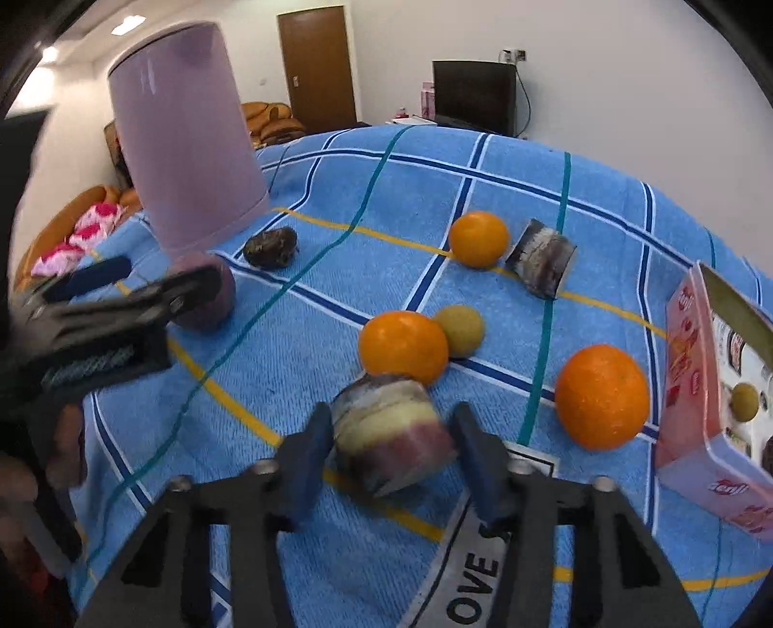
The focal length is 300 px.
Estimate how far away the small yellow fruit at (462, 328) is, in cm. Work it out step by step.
Actual size: about 2.5 cm
Opposite edges: (451, 305), (474, 353)
Size in the image = sqrt((474 - 451)^2 + (353 - 305)^2) = 53 px
Distance from the camera = focal length * actual size / size in the image = 300 * 2.5 / 53 = 14.2 cm
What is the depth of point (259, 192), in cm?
25.8
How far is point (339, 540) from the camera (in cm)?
9.1
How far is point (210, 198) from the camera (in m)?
0.210
